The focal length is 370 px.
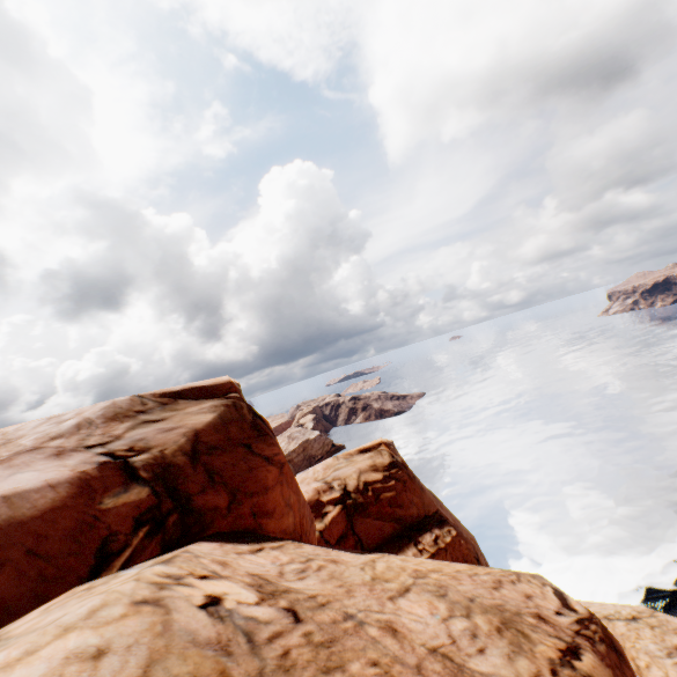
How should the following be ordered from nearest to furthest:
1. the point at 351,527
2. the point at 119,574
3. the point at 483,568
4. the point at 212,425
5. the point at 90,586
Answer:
the point at 90,586, the point at 119,574, the point at 483,568, the point at 212,425, the point at 351,527

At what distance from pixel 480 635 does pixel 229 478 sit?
20.3 feet

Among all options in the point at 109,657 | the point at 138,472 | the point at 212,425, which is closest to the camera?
the point at 109,657

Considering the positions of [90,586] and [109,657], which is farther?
[90,586]

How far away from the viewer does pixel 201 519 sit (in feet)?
25.6

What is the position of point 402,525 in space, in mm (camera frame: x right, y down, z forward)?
(4158, 12288, 23507)

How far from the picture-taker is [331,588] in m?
5.88

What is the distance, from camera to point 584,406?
75.8 m

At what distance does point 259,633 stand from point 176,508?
384cm

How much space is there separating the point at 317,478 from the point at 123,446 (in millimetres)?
19666

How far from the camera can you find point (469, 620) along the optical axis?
5.68 m

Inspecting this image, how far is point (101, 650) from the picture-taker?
3.44 meters

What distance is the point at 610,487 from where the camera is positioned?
151 ft

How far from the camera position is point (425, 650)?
4778 mm

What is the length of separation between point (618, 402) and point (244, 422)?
281 ft

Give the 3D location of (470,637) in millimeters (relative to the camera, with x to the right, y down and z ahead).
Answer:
(1953, 4435, 5264)

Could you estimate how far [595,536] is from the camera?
3850cm

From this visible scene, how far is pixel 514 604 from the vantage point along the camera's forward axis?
6529 mm

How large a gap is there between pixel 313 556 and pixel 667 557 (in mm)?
43266

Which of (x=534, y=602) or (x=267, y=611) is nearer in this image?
(x=267, y=611)

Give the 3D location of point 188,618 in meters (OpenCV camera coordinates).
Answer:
(-1.74, 3.27, 4.23)

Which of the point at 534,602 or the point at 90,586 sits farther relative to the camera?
the point at 534,602

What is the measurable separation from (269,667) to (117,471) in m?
5.32
